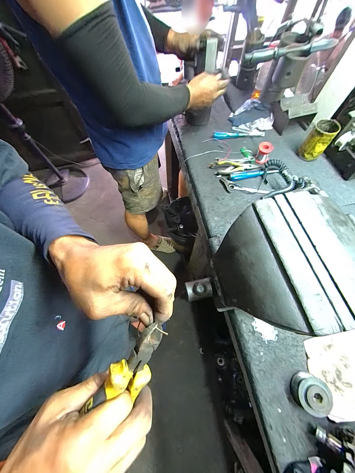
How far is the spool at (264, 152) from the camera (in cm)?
65.5
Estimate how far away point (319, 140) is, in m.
0.60
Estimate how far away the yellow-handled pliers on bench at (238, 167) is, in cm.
65.2
